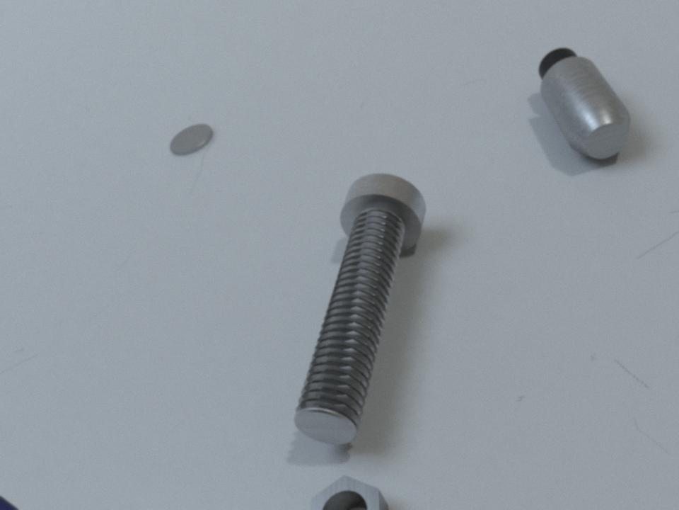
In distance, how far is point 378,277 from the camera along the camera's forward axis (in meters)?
0.192

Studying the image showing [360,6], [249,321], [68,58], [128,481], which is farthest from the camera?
[68,58]

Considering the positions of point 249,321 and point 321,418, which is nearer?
point 321,418

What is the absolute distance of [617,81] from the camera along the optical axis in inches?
9.69

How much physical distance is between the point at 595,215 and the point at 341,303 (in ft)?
0.261

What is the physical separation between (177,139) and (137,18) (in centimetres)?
16.9

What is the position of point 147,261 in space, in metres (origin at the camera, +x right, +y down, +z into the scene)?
(-0.070, 0.002, 0.259)

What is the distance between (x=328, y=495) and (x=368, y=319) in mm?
45

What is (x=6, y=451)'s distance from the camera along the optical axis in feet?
0.702

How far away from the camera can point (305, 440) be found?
7.19 inches

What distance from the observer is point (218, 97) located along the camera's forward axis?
1.091ft

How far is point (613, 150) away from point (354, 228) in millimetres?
82

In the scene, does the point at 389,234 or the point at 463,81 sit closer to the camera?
the point at 389,234

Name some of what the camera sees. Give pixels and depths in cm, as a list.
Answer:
- coin (191, 139): 30.8 cm

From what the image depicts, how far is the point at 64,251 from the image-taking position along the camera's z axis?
0.282 meters

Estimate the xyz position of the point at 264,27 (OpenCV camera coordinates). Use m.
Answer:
(-0.039, -0.118, 0.371)

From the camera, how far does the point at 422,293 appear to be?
0.206m

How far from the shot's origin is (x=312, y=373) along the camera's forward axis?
0.175 meters
